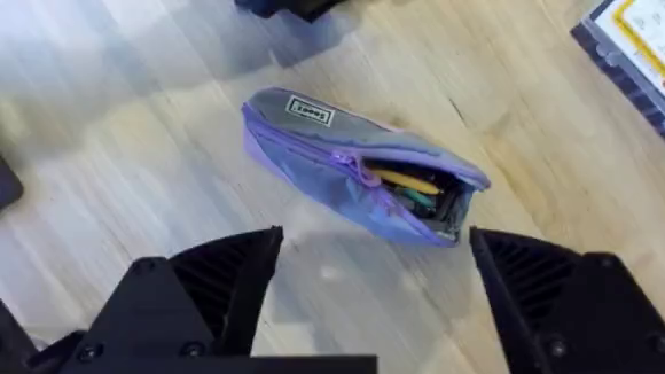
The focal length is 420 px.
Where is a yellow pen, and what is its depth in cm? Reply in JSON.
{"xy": [404, 181], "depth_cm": 36.4}
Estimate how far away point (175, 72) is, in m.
0.40
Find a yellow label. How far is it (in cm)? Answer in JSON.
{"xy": [664, 57], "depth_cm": 41.4}
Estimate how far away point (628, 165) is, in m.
0.44
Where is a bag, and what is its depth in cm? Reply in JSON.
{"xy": [343, 161], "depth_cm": 31.7}
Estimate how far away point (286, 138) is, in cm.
32.3
